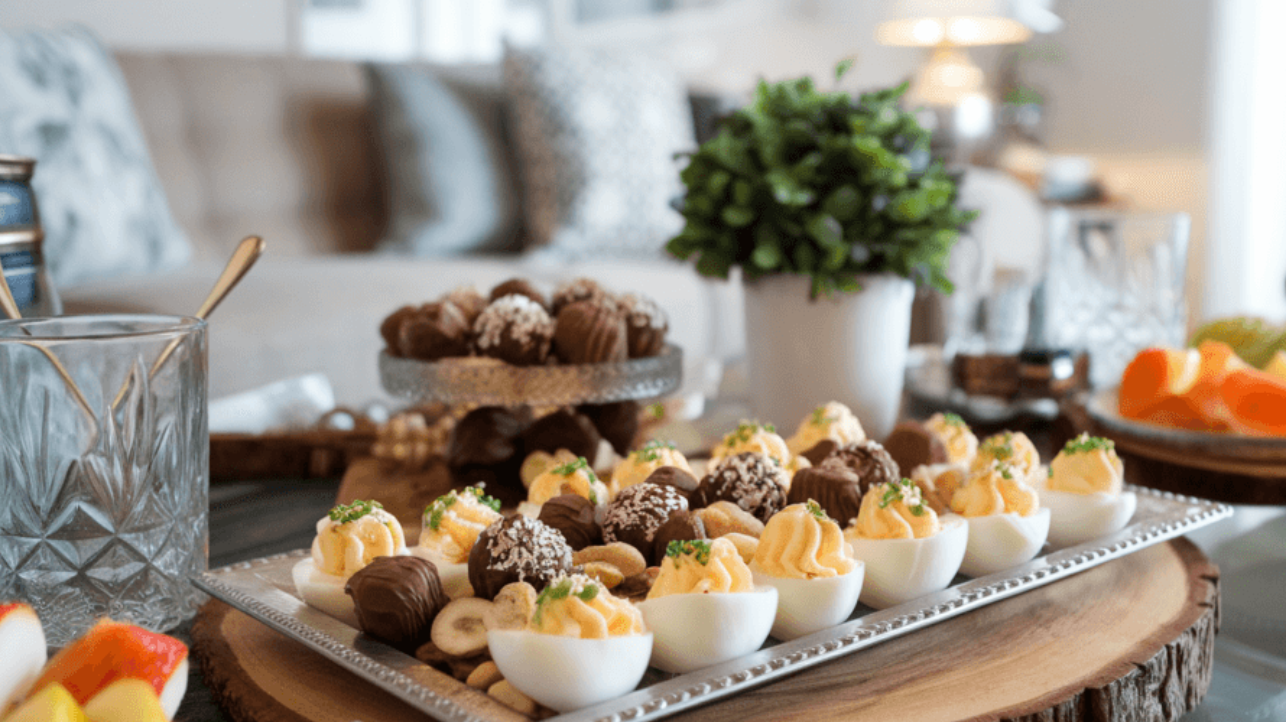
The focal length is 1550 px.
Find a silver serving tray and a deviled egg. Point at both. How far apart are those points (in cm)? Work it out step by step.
Silver serving tray: pixel (661, 688), depth ≈ 52.0 cm
Deviled egg: pixel (574, 646), depth ≈ 50.1 cm
Gap across the image ≈ 3.2 cm
Depth gap = 52.0 - 50.1 = 1.9 cm
Distance = √(gap across the image² + depth gap²) = √(3.2² + 1.9²) = 3.7 cm
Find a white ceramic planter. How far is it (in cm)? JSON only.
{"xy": [827, 348], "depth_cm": 96.8}
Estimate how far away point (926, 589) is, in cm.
60.7
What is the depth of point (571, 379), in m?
0.84
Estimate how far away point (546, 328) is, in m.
0.86
